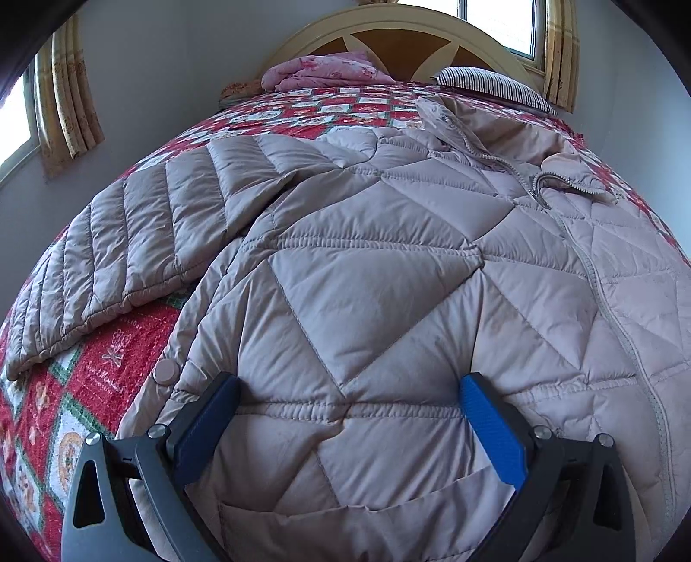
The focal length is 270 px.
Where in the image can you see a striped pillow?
(488, 83)

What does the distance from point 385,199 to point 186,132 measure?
788mm

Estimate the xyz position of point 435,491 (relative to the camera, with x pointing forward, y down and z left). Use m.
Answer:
(0.072, 0.068, -0.031)

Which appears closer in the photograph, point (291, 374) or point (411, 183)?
point (291, 374)

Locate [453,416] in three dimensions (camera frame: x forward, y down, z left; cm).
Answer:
(9.1, 4.6, -4.1)

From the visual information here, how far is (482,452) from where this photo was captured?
78 millimetres

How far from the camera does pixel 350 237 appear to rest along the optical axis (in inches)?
5.35

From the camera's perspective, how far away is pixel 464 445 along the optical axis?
0.270ft

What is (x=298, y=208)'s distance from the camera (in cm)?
14.5

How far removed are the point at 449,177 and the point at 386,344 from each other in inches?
6.33

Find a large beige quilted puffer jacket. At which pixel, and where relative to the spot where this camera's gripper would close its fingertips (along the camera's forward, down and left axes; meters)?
(366, 276), offset (-0.011, -0.044, -0.009)

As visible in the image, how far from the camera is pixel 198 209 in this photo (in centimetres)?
15.9

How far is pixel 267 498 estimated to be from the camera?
7.3 centimetres

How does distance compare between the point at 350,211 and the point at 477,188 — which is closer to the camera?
the point at 350,211

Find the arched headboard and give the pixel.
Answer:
[389,34]

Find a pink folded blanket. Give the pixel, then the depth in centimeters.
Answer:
(320,74), 83.5 centimeters

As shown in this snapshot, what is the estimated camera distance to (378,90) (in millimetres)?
705

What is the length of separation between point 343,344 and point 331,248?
0.171 ft

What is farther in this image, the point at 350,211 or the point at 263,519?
the point at 350,211

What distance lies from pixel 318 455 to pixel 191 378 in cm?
6.1

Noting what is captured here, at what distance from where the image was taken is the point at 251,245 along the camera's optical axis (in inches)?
5.16
